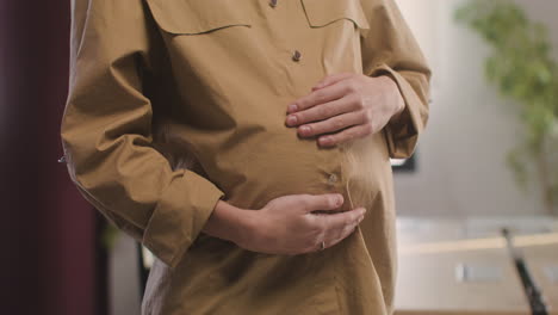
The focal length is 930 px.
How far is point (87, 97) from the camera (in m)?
1.280
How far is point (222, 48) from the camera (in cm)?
131.8
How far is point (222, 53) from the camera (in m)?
1.316
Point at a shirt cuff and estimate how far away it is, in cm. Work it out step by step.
Position in the image: (180, 216)
Opposite edges: (156, 255), (203, 177)
Span in the image = sqrt((203 - 156)^2 + (255 - 177)^2) = 91 px
Real span ≈ 12.5 cm
Depth = focal length * real span / span in the image = 930 * 12.5 / 91 = 127.7 cm
